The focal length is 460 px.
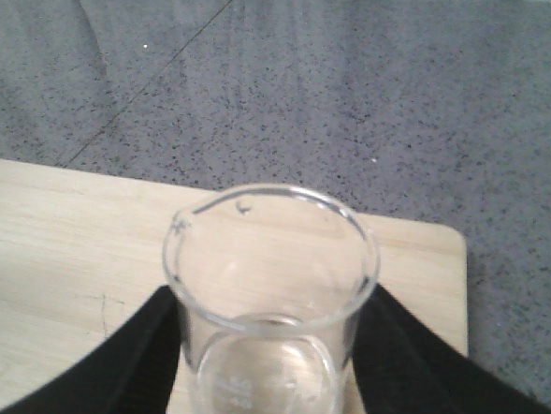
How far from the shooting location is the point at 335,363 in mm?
122

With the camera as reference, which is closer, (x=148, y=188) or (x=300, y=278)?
(x=300, y=278)

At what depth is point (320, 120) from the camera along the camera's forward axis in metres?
0.29

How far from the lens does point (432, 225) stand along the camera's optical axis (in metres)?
0.19

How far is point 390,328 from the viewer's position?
0.09 meters

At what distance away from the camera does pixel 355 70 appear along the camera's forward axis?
33.5 cm

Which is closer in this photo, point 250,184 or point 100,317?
point 100,317

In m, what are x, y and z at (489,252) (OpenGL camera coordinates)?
(0.092, -0.019, -0.199)

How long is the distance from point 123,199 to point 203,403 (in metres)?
0.12

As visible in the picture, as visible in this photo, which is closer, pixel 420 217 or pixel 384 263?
pixel 384 263

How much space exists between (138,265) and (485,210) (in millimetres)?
159

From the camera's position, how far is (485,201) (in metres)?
0.22

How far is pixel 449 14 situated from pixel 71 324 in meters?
0.39

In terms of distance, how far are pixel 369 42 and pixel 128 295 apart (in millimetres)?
289

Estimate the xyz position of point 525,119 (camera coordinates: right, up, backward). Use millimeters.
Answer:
(148, 52, -273)

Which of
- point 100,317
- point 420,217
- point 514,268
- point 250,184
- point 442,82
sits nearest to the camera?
point 100,317

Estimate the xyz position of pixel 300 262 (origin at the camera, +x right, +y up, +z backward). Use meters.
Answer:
(0.008, -0.017, -0.137)

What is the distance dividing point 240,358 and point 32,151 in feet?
0.76

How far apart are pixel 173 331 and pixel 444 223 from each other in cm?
15.0

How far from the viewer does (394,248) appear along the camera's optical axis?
180 mm

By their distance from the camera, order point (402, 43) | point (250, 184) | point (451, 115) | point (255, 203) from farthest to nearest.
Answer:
1. point (402, 43)
2. point (451, 115)
3. point (250, 184)
4. point (255, 203)

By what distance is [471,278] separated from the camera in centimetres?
19.0

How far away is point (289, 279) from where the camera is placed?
0.14m
